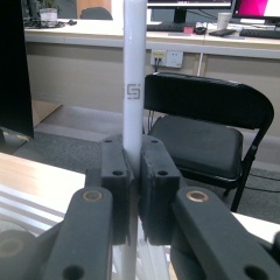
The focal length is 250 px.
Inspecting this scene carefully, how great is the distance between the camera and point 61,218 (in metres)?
0.432

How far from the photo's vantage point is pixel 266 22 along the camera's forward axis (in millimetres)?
1634

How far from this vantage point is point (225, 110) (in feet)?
2.697

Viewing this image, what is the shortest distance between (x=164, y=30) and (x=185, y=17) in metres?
0.321

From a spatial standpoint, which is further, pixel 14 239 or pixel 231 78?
pixel 231 78

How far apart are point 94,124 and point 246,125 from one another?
4.568 feet

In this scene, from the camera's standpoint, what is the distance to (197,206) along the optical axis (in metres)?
0.069

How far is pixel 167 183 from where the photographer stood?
0.077 metres

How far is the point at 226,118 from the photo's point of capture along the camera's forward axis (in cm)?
85.1

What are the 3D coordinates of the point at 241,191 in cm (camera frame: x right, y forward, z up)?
(36.0, 97.0, -18.8)

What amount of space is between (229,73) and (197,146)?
573mm

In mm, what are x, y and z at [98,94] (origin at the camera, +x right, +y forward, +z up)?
(-280, 1678, 301)

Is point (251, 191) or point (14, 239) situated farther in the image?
point (251, 191)

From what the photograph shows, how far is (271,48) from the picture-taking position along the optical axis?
50.82 inches

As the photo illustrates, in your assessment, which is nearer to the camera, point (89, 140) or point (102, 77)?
point (102, 77)

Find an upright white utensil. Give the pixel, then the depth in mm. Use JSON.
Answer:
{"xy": [134, 88], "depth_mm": 87}

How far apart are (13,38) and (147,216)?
143.0cm

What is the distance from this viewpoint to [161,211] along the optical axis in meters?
0.079
